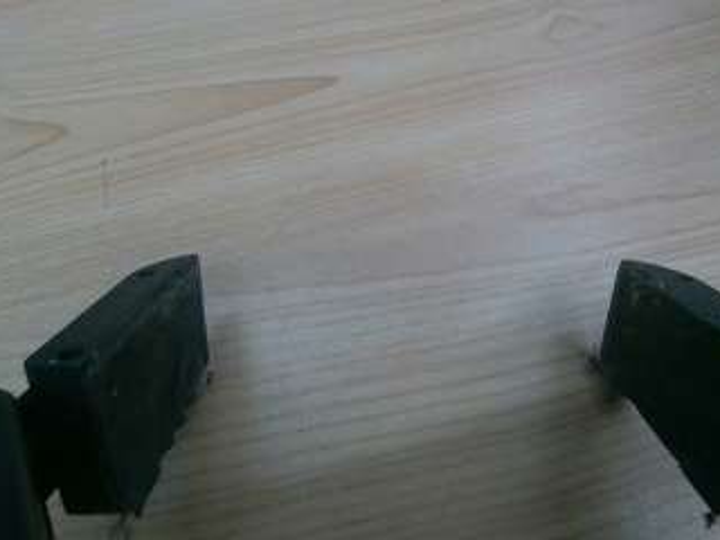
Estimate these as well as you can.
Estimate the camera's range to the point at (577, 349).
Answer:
11 cm
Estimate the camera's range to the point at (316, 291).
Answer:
11 cm
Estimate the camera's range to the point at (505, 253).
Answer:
12 cm
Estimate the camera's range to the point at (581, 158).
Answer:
13 cm
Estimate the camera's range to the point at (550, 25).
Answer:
15 cm
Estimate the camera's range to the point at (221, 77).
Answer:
14 cm
